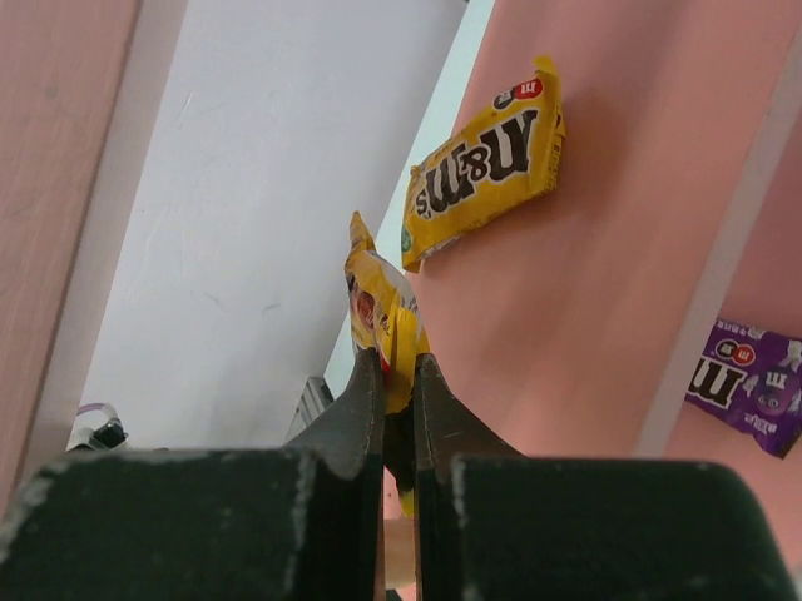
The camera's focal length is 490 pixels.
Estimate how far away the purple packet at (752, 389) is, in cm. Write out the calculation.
Actual size ≈ 5.5 cm
Edges: (738, 429), (774, 333)
Size in pixels = √((774 - 738)² + (429 - 333)²) = 103 px
Depth = focal length · actual size / size in pixels = 490 · 5.5 / 103 = 26.2 cm
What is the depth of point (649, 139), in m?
0.171
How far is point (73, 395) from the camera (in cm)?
22.5
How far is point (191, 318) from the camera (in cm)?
81.6
